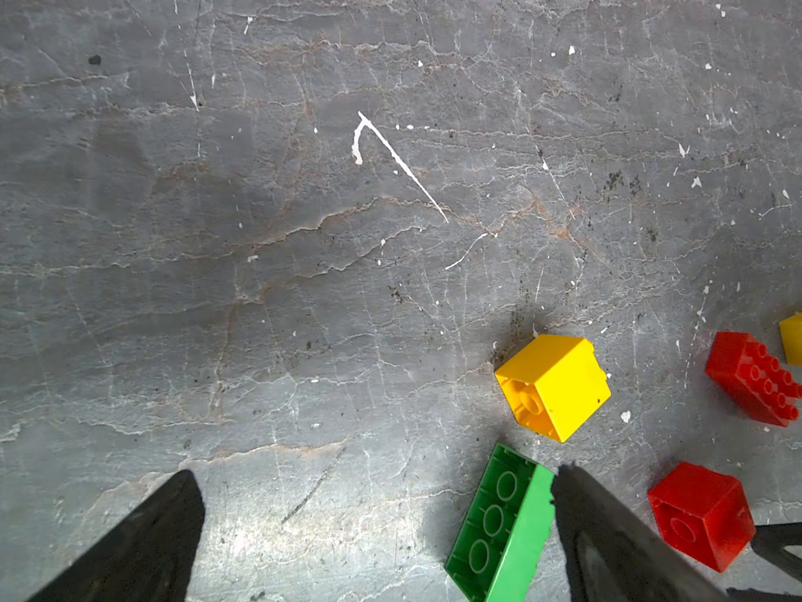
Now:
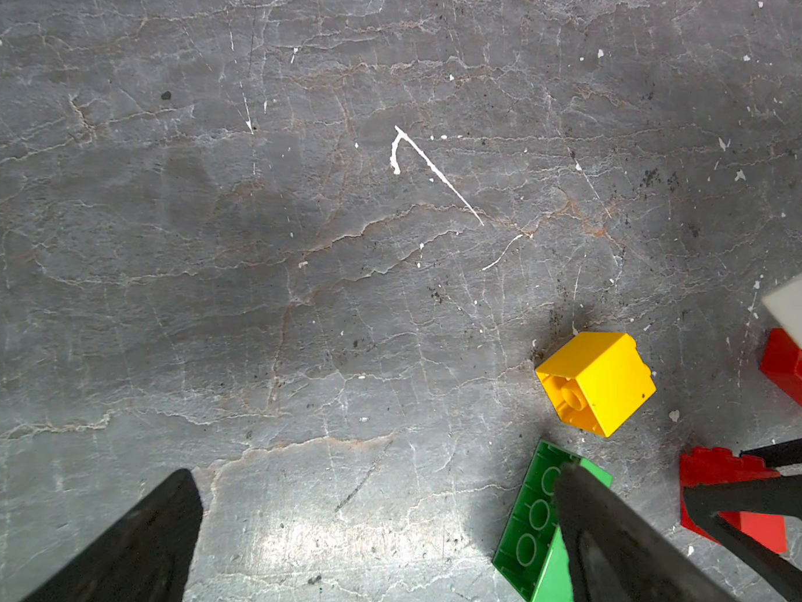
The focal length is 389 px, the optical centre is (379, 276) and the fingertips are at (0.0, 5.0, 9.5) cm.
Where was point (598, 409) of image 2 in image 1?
[555, 414]
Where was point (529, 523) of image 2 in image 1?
[483, 529]
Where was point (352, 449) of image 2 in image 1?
[301, 457]
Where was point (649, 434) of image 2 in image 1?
[602, 435]
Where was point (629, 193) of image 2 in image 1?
[593, 195]
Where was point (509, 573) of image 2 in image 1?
[461, 579]
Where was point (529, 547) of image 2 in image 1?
[482, 553]
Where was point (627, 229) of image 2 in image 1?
[590, 231]
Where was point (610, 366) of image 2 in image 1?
[569, 370]
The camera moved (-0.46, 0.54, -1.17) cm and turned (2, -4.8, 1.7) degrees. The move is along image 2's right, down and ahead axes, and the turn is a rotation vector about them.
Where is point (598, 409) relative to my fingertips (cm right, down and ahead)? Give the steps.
In image 1: (555, 414)
Lens distortion: small
With the camera's turn undone = (555, 414) rotated by (-2, 4.8, -1.7) degrees = (603, 430)
Shift in y = 430 − 409 = 21 px
Pixels from centre = 430 − 276 = 154 px
Depth = (focal length × move down − pixels from centre × move ahead) ÷ shift = (389 × 0.54 − 154 × (-1.17)) ÷ 21 = (210.06 − (-180.18)) ÷ 21 = 390.24 ÷ 21 = 18.6 cm
Right of the camera ≈ 10.5 cm
Down from the camera ≈ 6.0 cm
From the fingertips = (right, down, depth) − fingertips = (10.5, 6.0, 18.6) − (0.0, 5.0, 9.5) = (10.5, 1.0, 9.1) cm
Would the fingertips close on that exact spot? no
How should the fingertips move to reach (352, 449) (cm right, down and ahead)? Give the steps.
In image 1: (301, 457)
Lens distortion: small
With the camera's turn undone = (301, 457) rotated by (-2, 4.8, -1.7) degrees = (339, 473)
Shift in y = 473 − 449 = 24 px
Pixels from centre = 473 − 276 = 197 px
Depth = (focal length × move down − pixels from centre × move ahead) ÷ shift = (389 × 0.54 − 197 × (-1.17)) ÷ 24 = (210.06 − (-230.49)) ÷ 24 = 440.55 ÷ 24 = 18.4 cm
Right of the camera ≈ -1.3 cm
Down from the camera ≈ 7.6 cm
From the fingertips = (right, down, depth) − fingertips = (-1.3, 7.6, 18.4) − (0.0, 5.0, 9.5) = (-1.3, 2.6, 8.9) cm
Would the fingertips close on that exact spot? no
